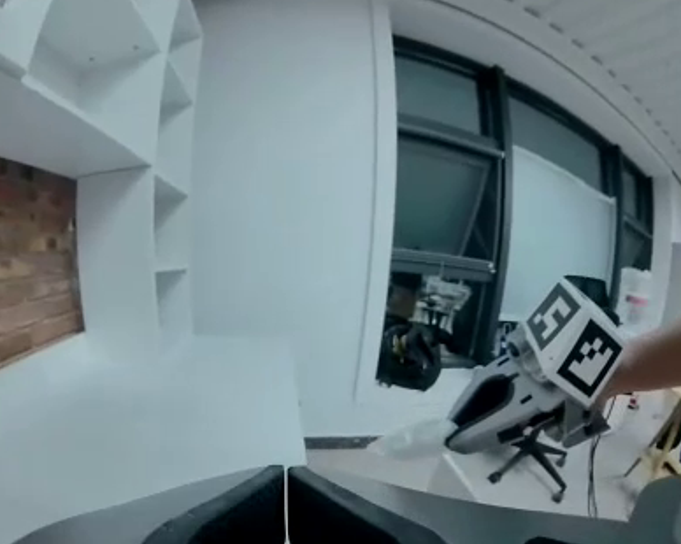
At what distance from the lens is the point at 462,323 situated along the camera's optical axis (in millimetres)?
1996

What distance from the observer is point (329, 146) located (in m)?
1.24

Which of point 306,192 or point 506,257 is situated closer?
point 306,192

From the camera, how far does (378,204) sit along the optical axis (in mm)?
1314

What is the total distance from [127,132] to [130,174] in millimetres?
103

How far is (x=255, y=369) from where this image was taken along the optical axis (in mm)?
620

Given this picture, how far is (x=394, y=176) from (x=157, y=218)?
1060 mm

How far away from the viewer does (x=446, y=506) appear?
0.06 m

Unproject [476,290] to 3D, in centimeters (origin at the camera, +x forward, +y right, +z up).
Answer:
(194.1, 100.0, -10.4)

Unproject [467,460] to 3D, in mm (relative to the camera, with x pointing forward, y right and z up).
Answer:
(1318, 827, -1066)

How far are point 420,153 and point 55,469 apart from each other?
2111 millimetres

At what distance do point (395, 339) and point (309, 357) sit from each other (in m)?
0.58

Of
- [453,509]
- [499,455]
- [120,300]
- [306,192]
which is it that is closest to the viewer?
[453,509]

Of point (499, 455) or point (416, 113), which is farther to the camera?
point (416, 113)

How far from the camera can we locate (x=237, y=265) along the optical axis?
1.13 metres

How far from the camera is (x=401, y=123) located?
62.77 inches

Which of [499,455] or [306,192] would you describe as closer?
[306,192]

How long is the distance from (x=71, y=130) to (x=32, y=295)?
425 millimetres

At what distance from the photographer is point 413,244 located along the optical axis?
183.9cm

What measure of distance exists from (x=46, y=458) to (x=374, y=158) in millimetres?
1496

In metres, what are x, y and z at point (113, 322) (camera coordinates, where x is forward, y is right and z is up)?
(0.521, -0.580, -0.102)

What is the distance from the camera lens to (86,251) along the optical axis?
501 mm

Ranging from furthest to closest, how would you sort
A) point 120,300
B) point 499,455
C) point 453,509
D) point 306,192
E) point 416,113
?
point 416,113 > point 499,455 > point 306,192 > point 120,300 > point 453,509
